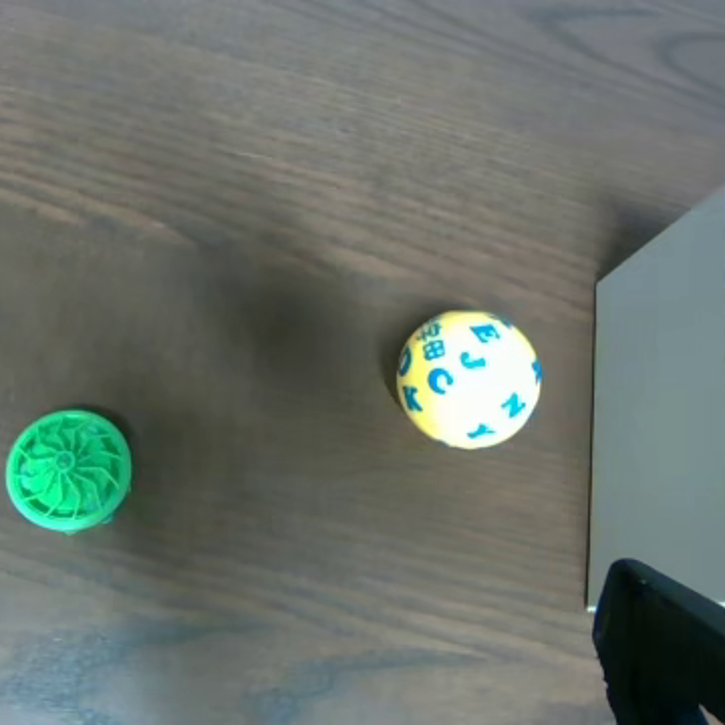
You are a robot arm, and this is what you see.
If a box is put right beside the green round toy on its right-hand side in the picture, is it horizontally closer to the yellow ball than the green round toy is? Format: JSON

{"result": "yes"}

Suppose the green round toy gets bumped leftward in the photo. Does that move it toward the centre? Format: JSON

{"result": "no"}

